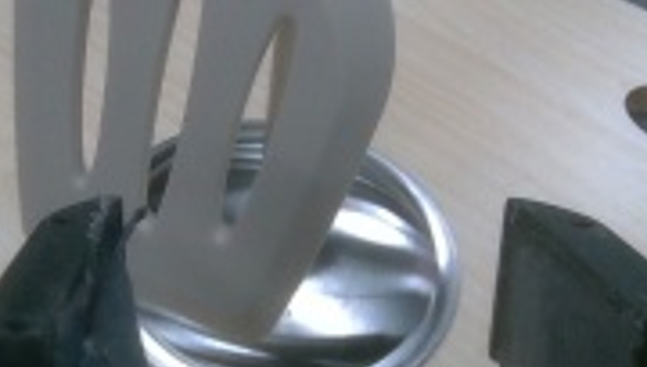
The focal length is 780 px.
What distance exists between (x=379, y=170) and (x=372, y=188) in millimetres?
10

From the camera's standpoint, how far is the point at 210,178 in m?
0.162

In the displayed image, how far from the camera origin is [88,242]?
0.287ft

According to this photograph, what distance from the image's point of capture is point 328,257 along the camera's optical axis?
0.309m

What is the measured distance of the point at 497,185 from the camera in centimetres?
35.9

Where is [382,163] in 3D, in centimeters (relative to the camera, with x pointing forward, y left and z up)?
(34.8, -2.5, 0.8)

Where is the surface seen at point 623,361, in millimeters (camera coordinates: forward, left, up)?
(77, -28, -17)

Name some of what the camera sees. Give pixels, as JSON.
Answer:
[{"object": "slotted blade", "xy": [206, 59]}]

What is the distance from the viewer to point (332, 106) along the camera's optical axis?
0.148 meters

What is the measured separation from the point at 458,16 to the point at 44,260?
1.298 ft

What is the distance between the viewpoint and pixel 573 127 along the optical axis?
1.294ft

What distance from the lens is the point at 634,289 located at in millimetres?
80

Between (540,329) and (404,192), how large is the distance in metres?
0.246

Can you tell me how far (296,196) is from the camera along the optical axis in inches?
6.19
